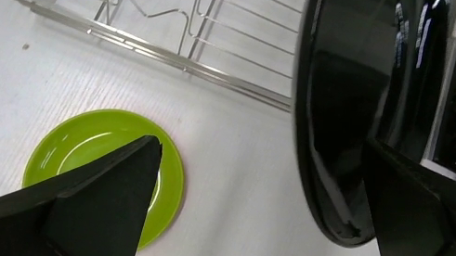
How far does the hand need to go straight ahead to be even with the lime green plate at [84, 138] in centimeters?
That'd be 13.1 cm.

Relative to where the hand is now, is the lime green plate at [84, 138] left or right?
left

